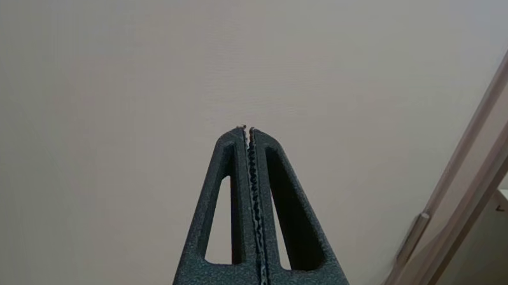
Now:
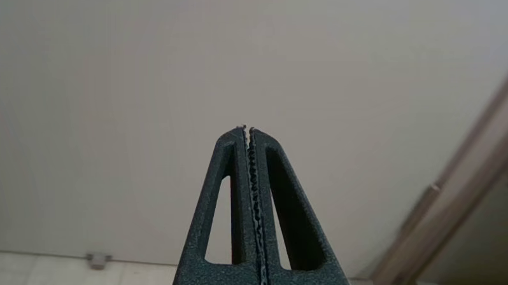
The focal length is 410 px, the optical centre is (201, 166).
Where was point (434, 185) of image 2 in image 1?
[424, 213]
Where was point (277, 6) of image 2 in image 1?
[254, 49]
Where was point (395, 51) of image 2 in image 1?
[371, 86]
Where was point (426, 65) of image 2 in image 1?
[403, 96]
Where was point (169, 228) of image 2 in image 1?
[162, 275]
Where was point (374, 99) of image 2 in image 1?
[356, 132]
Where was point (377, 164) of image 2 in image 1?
[366, 196]
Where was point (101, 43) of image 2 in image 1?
[84, 94]
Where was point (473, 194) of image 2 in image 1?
[463, 219]
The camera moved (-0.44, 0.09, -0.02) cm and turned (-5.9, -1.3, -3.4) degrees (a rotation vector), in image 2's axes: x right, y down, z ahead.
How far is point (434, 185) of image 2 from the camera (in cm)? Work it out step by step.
Same point in image 1: (424, 213)
Lens distortion: small
Corrected for the turn = (424, 213) rotated by (5.9, 1.3, 3.4) degrees = (432, 184)
Disparity in x = 432 - 434 = -2 px, too small to triangulate
Depth by eye ≈ 70.4 cm
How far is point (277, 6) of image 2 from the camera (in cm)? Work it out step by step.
Same point in image 1: (254, 49)
Lens distortion: small
Corrected for the turn = (254, 49) rotated by (5.9, 1.3, 3.4) degrees = (274, 5)
Disparity in x = 274 - 277 = -3 px, too small to triangulate
Depth by eye ≈ 50.7 cm
